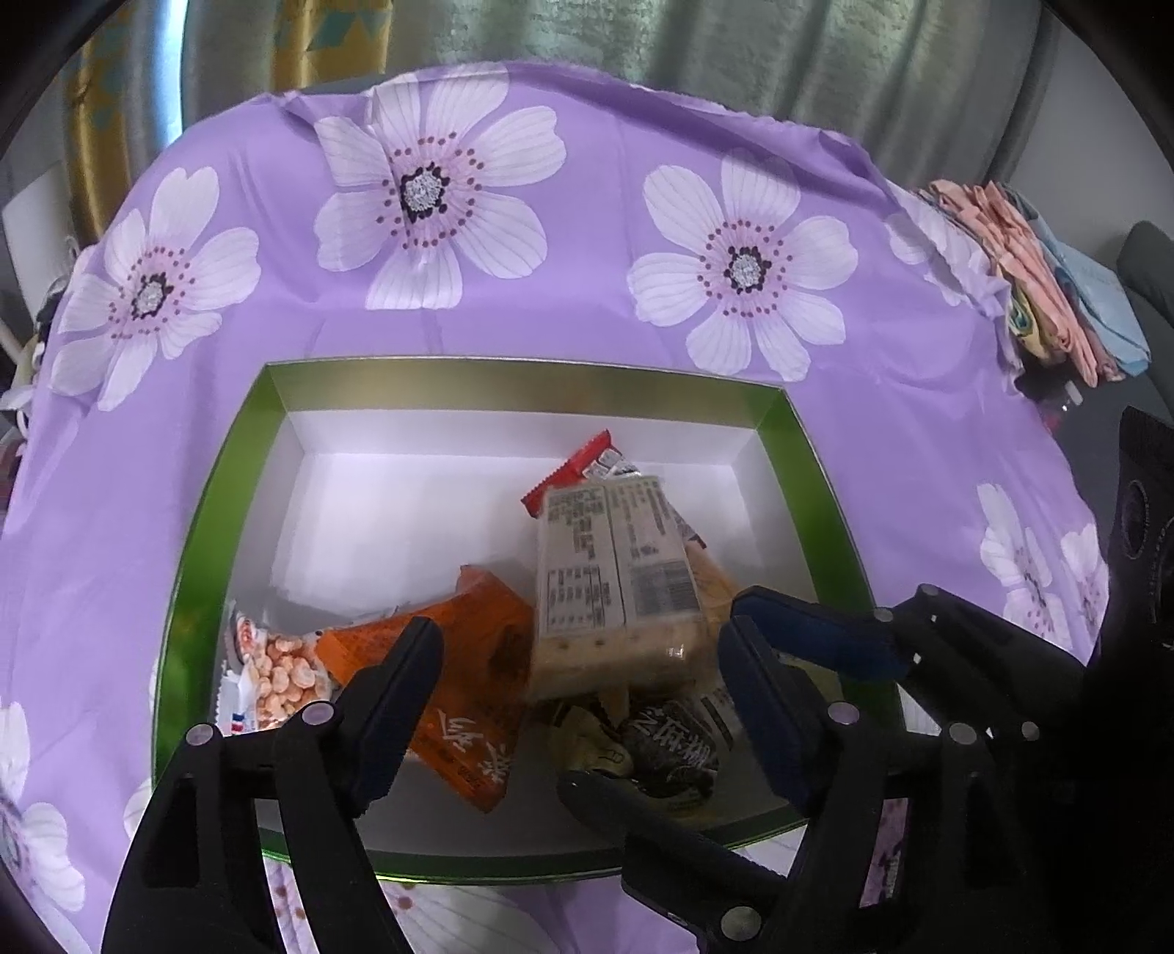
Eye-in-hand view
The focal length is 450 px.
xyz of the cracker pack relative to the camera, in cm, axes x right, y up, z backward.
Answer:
(1.1, -2.7, -15.1)
